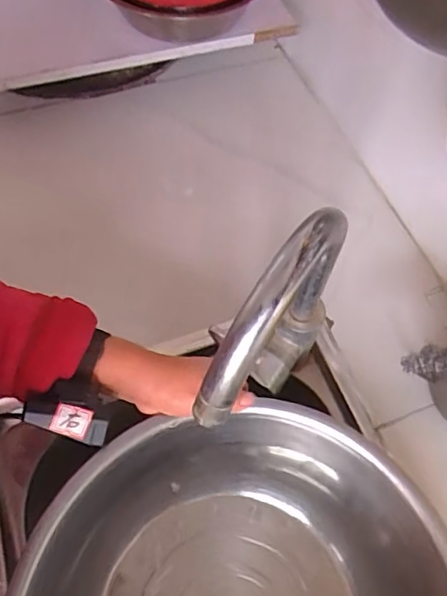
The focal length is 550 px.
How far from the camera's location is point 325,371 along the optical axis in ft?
2.033

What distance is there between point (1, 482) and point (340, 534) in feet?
1.089

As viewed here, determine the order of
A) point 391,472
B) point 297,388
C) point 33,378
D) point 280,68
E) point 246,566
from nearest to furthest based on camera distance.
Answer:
point 33,378
point 391,472
point 246,566
point 297,388
point 280,68

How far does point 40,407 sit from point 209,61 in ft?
1.945

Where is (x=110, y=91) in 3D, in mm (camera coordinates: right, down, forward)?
(-168, -308, 803)

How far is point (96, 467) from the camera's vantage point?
0.462 meters

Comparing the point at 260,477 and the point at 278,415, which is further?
the point at 260,477

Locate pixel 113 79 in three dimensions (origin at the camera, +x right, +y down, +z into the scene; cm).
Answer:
(-16.0, -31.9, 78.7)

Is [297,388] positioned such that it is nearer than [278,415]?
No

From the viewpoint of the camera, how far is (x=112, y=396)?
492 millimetres

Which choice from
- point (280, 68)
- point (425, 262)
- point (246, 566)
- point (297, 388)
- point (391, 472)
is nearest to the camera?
point (391, 472)

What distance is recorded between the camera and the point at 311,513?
1.827 feet

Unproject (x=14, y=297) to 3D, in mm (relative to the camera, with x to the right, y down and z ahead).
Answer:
(-174, -1, 463)

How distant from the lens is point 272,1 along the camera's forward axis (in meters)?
0.738

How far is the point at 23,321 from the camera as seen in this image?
448mm

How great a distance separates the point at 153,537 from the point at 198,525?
0.149ft

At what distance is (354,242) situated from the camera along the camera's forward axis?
0.715 m

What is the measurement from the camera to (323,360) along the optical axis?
24.29 inches

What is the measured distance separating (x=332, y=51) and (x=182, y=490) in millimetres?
608

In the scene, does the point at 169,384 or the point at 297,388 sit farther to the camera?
the point at 297,388

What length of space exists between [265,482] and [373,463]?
12.2 cm

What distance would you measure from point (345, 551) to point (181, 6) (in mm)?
611

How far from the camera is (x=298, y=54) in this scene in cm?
81.4
